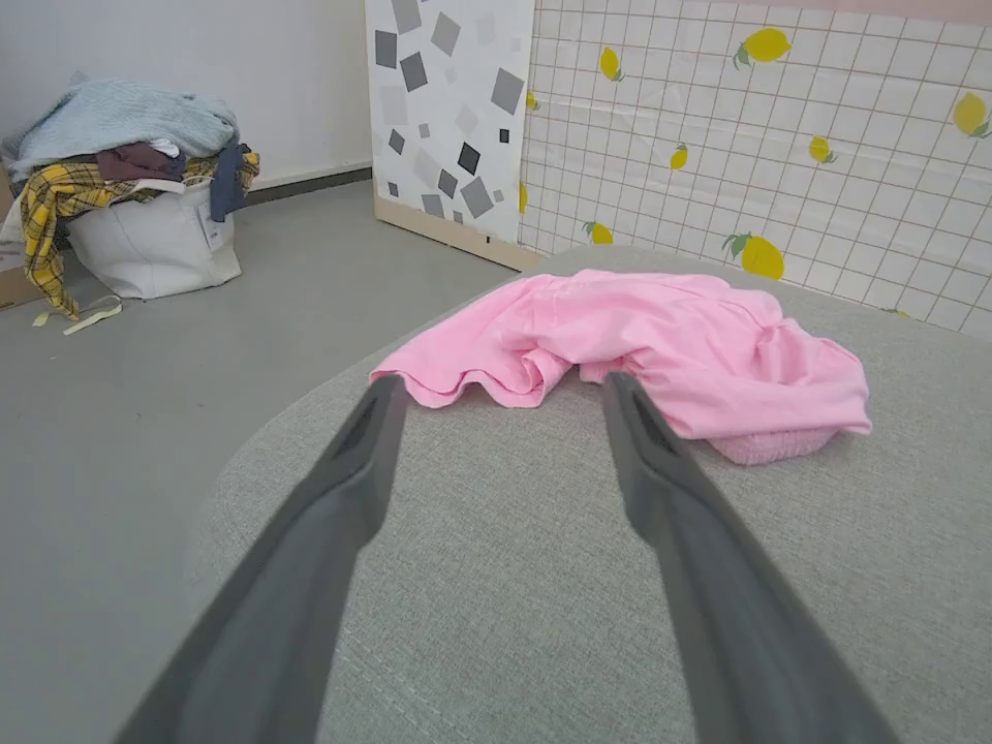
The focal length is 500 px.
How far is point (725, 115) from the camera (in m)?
0.882
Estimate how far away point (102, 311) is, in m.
1.128
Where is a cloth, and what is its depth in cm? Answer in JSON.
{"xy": [109, 115], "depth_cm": 99.6}
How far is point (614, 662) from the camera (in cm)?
19.8
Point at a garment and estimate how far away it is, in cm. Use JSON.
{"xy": [756, 389], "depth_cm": 26.1}
